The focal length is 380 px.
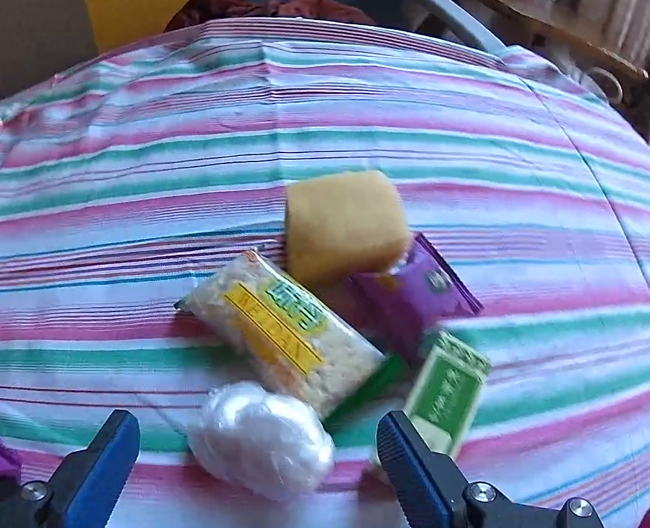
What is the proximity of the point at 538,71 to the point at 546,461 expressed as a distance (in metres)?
0.55

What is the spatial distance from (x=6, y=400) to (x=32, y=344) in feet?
0.14

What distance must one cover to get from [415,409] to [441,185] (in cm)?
18.3

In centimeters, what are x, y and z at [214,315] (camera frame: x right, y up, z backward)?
(-5.5, -2.6, -18.2)

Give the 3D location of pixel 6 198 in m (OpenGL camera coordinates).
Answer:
(-0.276, 0.071, -0.241)

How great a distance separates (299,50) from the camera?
1.222 feet

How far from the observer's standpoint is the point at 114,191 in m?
0.25

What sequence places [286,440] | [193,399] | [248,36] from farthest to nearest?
[248,36] → [193,399] → [286,440]

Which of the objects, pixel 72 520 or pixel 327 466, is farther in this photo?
pixel 327 466

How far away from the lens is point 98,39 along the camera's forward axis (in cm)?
69.0

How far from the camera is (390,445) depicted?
0.11 meters

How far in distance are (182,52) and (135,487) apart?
435mm

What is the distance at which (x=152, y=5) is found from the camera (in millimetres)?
664

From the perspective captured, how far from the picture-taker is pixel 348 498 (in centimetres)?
15.1

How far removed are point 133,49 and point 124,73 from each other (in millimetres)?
80

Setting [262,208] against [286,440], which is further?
[262,208]

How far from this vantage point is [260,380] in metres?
0.17

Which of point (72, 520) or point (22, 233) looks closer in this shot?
point (72, 520)

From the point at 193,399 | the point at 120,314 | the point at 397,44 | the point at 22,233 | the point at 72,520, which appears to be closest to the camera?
the point at 72,520

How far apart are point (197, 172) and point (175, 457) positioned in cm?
20.0

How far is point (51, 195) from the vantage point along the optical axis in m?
0.24

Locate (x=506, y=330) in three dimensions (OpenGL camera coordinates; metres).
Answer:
(0.114, -0.037, -0.211)

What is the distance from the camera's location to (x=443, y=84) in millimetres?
369
